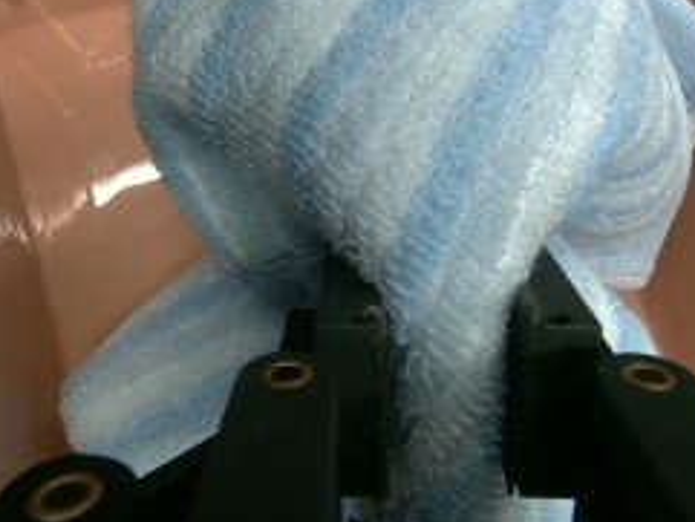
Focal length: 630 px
The spot at (177,237) vs the towel at (413,136): is the first one nearer the camera? Return JSON.

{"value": false}

What's the camera depth reading for the bin floor at (79,125) in millimetres? No need to be exact. Return JSON.

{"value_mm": 196}

The spot at (647,64) or the spot at (79,281), farther from camera? Return JSON.

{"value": "spot at (79,281)"}

Work out how far the spot at (82,477) is from the camera's viewpoint. Measure in millimetres. No need to be exact. Return JSON.

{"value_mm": 62}

Compute the depth of the spot at (27,105) in camera coordinates. Measure in millimetres. No need to be exact. Return JSON.

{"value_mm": 195}

From the towel at (413,136), how far is the bin floor at (79,125) in millimetres? No need to be exact. Return JSON.

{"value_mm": 146}

From where this photo was taken, how far away is the spot at (572,310) in millimetres? No need to be exact. Return JSON.

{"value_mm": 79}

What's the z-distance of the spot at (422,90) from the camera in millimetres? No need to be exact. Return JSON.

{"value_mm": 86}

